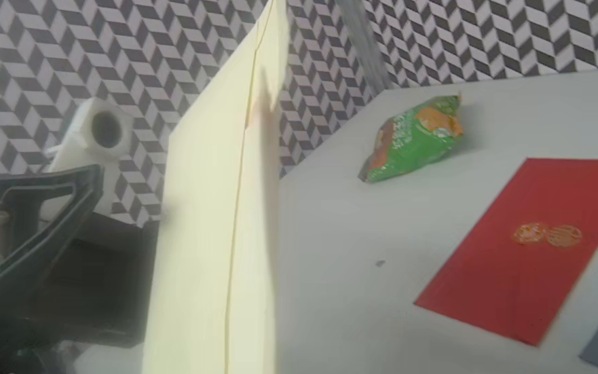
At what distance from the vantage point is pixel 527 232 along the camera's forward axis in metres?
0.436

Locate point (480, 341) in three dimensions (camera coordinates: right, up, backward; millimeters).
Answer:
(134, -110, -364)

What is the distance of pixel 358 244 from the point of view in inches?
20.83

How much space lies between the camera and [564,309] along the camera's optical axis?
0.358 meters

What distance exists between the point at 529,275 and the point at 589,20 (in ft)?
1.203

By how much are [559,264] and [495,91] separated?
0.348 metres

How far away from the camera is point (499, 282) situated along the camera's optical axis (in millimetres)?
403

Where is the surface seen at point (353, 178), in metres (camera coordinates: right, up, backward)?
(0.074, 0.010, -0.669)

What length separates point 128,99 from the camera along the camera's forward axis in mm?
650

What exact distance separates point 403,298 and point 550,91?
0.355 meters

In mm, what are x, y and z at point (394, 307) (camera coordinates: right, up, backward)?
(84, -103, -428)

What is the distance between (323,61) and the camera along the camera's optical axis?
841 mm

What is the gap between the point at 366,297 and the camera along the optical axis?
0.451 m

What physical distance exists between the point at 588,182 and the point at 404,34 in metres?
0.442

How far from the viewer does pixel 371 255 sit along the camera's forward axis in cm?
50.1

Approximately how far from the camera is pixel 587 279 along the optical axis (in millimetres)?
371
